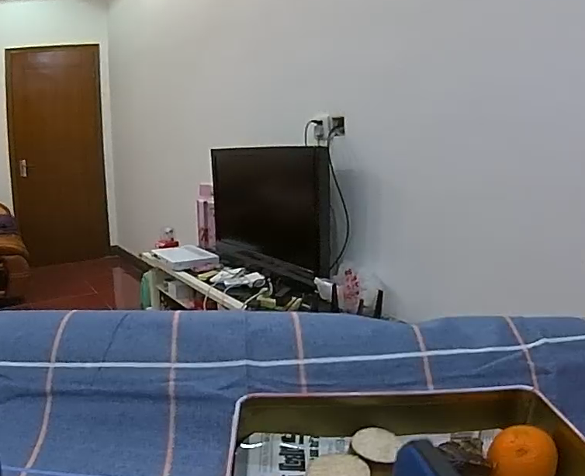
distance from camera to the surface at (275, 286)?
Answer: About 1726 millimeters.
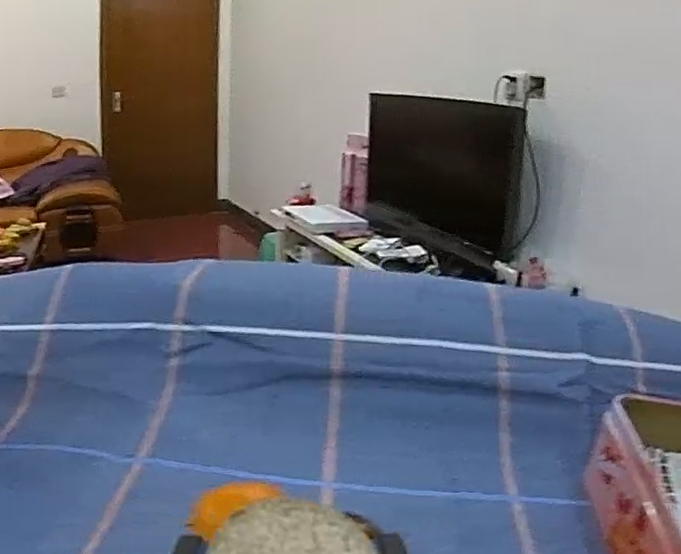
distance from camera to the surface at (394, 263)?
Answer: About 1738 millimeters.
